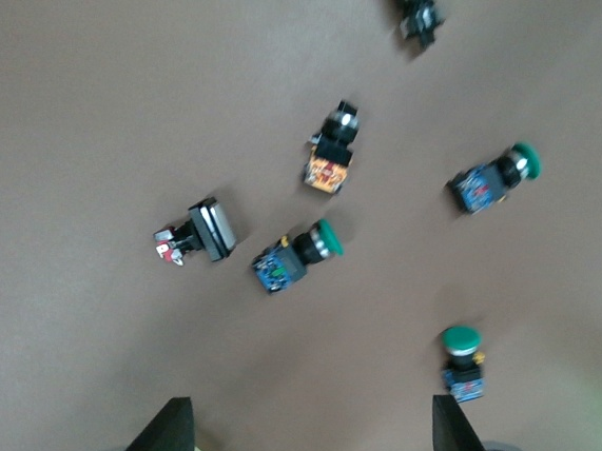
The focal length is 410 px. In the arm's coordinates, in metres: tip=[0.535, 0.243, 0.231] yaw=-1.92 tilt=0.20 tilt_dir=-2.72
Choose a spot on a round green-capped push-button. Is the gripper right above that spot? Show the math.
Round green-capped push-button: at (295, 255)
Where the gripper would land: (291, 262)
Error right in the picture ≈ 0.003 m
Error up in the picture ≈ 0.006 m
Picture right, in the arm's axes = (cos(yaw), sin(yaw)) = (cos(-1.92), sin(-1.92)) = (-0.342, -0.940)
Picture up, in the arm's axes = (-sin(yaw), cos(yaw)) = (0.940, -0.342)
Move = error right · picture right + error up · picture up = 0.003 · (-0.342, -0.940) + 0.006 · (0.940, -0.342) = (0.005, -0.005) m
Target = tip + move = (0.535, 0.243) + (0.005, -0.005) = (0.540, 0.238) m
Length of the move = √(0.005² + (-0.005)²) = 0.007 m
Lined up (within 0.02 m)? 0.007 < 0.02, so yes
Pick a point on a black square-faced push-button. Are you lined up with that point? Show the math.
Black square-faced push-button: at (198, 232)
Where the gripper would land: (291, 262)
Error right in the picture ≈ -0.076 m
Error up in the picture ≈ 0.031 m
Picture right, in the arm's axes = (cos(yaw), sin(yaw)) = (cos(-1.92), sin(-1.92)) = (-0.342, -0.940)
Picture up, in the arm's axes = (-sin(yaw), cos(yaw)) = (0.940, -0.342)
Move = error right · picture right + error up · picture up = -0.076 · (-0.342, -0.940) + 0.031 · (0.940, -0.342) = (0.055, 0.061) m
Target = tip + move = (0.535, 0.243) + (0.055, 0.061) = (0.590, 0.304) m
Length of the move = √(0.055² + 0.061²) = 0.082 m
Lined up (within 0.02 m)? 0.082 ≥ 0.02, so no
